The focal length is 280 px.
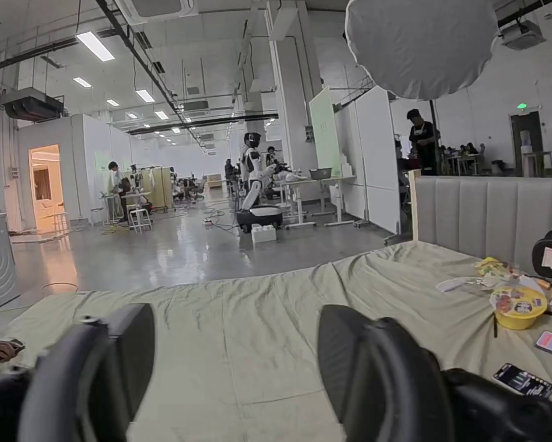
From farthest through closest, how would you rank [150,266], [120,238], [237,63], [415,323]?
[237,63]
[120,238]
[150,266]
[415,323]

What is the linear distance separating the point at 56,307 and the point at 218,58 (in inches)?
318.55

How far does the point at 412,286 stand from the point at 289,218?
12.717 feet

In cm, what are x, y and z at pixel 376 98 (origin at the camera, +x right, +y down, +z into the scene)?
(122.9, -139.3, 300.2)

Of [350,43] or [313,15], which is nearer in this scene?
[350,43]

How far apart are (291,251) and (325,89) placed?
260.0 centimetres

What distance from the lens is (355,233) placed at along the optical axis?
370.3cm

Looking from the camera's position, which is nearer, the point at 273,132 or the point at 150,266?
the point at 150,266

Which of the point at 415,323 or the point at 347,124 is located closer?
the point at 415,323

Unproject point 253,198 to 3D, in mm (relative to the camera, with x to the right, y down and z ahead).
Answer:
(-341, -346, 4386)

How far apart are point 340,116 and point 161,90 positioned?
195.67 inches

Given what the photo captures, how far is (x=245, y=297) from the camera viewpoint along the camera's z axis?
1.08 m

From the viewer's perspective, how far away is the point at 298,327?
2.751ft

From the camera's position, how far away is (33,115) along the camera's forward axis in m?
4.83

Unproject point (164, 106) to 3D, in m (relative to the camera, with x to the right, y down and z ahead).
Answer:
(-3.088, -3.187, 7.021)

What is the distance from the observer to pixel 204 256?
3.45m

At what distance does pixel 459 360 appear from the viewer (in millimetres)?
550

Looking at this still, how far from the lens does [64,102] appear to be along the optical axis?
5.68 metres

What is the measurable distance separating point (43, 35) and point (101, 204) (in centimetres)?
457.3

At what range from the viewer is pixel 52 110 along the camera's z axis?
5.17m

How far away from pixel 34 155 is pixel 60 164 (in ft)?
3.15

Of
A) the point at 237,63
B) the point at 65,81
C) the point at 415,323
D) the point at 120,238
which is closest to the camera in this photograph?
the point at 415,323

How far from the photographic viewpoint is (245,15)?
5824 mm
